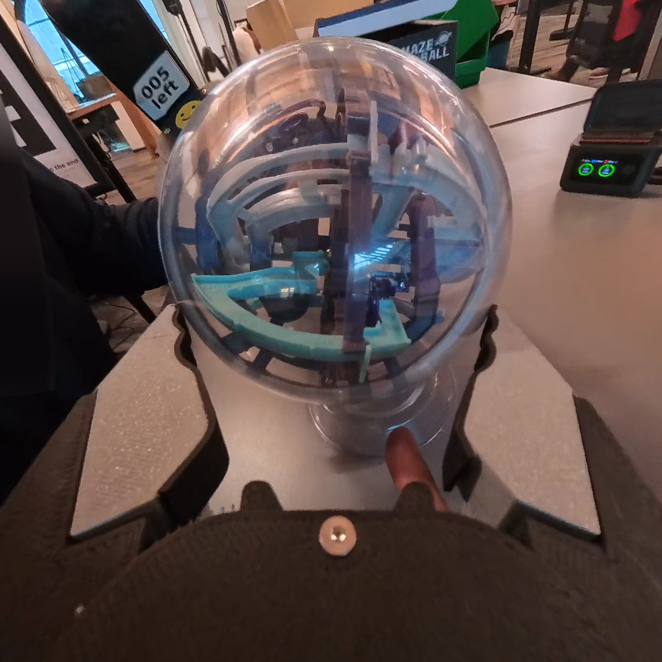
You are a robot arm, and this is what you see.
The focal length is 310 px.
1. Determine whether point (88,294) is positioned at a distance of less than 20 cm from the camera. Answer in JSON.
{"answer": false}
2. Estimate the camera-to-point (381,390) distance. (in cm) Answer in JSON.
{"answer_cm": 12}
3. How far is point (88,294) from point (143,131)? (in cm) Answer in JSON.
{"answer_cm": 528}
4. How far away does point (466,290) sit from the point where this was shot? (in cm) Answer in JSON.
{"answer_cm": 11}
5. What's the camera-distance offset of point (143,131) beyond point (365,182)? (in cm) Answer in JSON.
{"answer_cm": 419}
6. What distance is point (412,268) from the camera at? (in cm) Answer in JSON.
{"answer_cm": 10}
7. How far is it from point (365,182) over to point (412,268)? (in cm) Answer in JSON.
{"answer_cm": 3}
